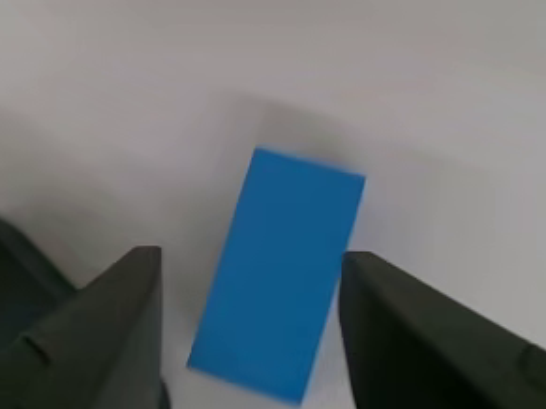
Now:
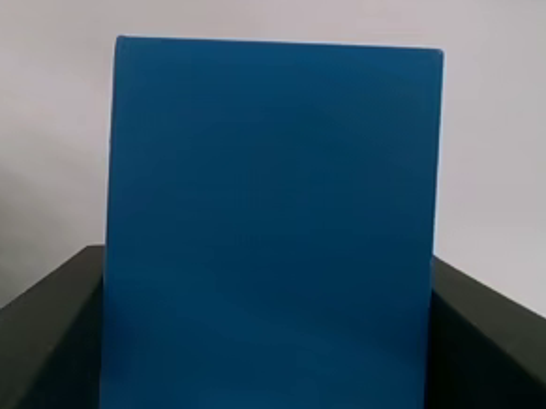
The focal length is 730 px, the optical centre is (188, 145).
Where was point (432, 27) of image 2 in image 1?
[443, 67]
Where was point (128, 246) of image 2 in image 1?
moved
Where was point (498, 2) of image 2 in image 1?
[499, 46]
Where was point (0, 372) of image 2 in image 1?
on the gripper
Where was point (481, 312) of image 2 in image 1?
on the gripper
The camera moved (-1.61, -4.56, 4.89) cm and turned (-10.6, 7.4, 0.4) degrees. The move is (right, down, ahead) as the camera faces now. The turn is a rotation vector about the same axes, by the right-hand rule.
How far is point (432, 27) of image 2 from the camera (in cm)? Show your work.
Same point in image 1: (443, 67)
Lens distortion: small
Without the rotation = (443, 67) rotated by (10.6, -7.4, -0.4) degrees = (347, -70)
Parallax in y = -70 - 27 = -97 px
Pixels from centre = -70 - 145 = -215 px
Depth = (focal length * move down - pixels from centre * move ahead) / parallax = (730 * (-4.56) - (-215) * 4.89) / (-97) = (-3328.8 - (-1051.35)) / (-97) = -2277.45 / (-97) = 23.5 cm
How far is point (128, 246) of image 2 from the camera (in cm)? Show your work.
Same point in image 1: it moved, so can't triangulate
Estimated depth ≈ 8.9 cm
